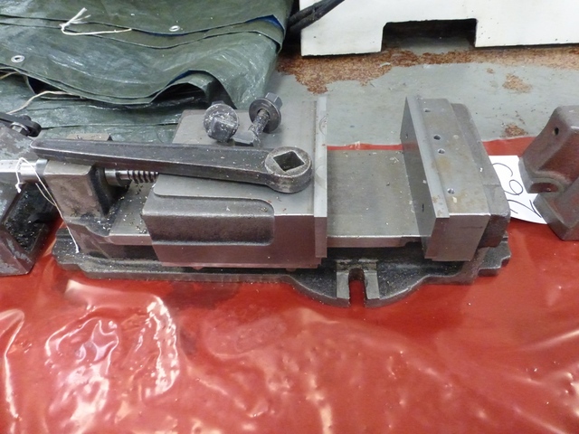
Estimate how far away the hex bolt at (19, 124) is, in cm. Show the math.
Endpoints: (14, 116), (30, 135)
True span ≈ 3.0 cm
Apparent span = √((30 - 14)² + (135 - 116)²) = 25 px
Focal length ≈ 400 px
Distance from the camera = focal length × true span / apparent span = 400 × 3.0 / 25 = 48.0 cm
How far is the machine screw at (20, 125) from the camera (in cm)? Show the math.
Endpoints: (10, 127), (29, 127)
True span ≈ 2.3 cm
Apparent span = 29 - 10 = 19 px
Distance from the camera = focal length × true span / apparent span = 400 × 2.3 / 19 = 48.4 cm
